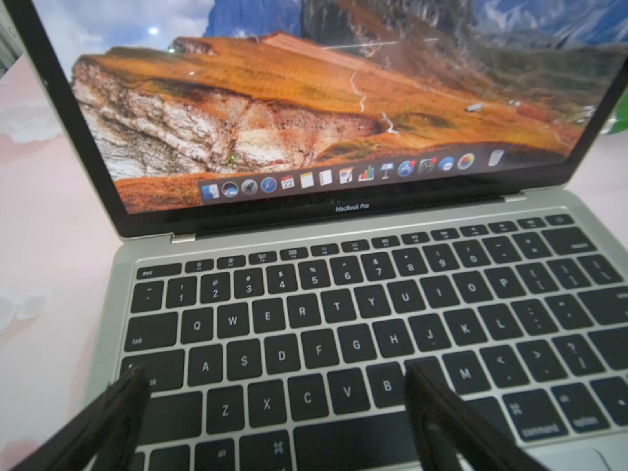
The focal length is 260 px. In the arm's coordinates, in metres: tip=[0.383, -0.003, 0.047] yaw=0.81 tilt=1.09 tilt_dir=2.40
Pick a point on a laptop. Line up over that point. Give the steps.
Laptop: at (332, 156)
Spot straight below the gripper: (280, 390)
Offset right in the image ≈ 0.033 m
Offset up in the image ≈ 0.107 m
Image right, in the arm's axes = (cos(yaw), sin(yaw)) = (cos(0.81), sin(0.81)) = (0.689, 0.724)
Image up, in the arm's axes = (-sin(yaw), cos(yaw)) = (-0.724, 0.689)
Move = offset right · image right + offset up · image up = 0.033 · (0.689, 0.724) + 0.107 · (-0.724, 0.689) = (-0.055, 0.098) m
New position = tip + move = (0.383, -0.003) + (-0.055, 0.098) = (0.328, 0.095) m
Length of the move = √((-0.055)² + 0.098²) = 0.112 m
Lined up to begin with (within 0.02 m)? 0.112 ≥ 0.02, so no
